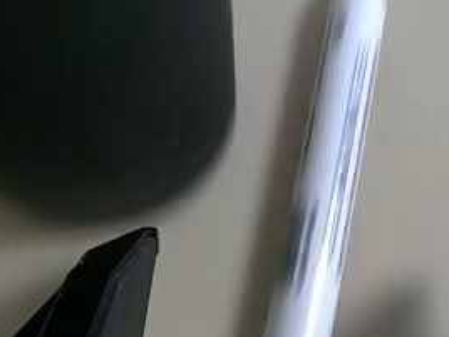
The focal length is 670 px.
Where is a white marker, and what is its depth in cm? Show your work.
Position in the image: (307, 292)
Opposite edges: (301, 166), (357, 176)
Size in the image = √((357 − 301)² + (176 − 166)²) = 57 px
Real size ≈ 1.3 cm
Distance from the camera = focal length × real size / size in the image = 670 × 1.3 / 57 = 15.3 cm
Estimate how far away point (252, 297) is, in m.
0.16
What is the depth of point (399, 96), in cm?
16.3
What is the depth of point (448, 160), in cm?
16.0
